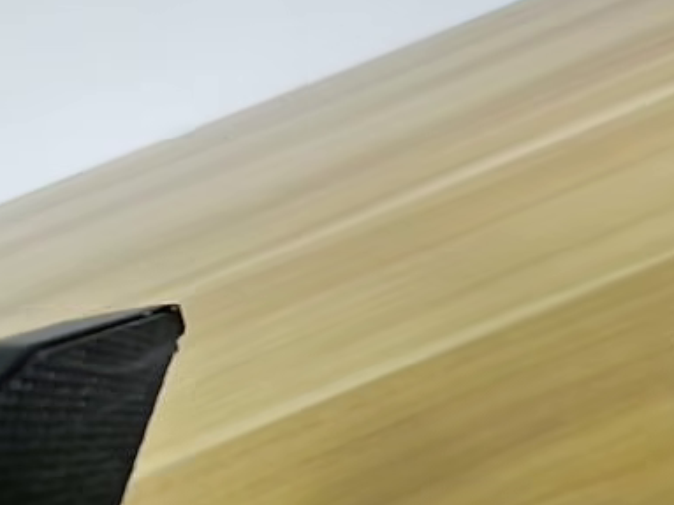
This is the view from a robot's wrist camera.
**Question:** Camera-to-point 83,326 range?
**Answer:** 0.081 meters

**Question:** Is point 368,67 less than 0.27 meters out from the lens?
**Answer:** no

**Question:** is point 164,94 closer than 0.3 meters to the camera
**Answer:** no

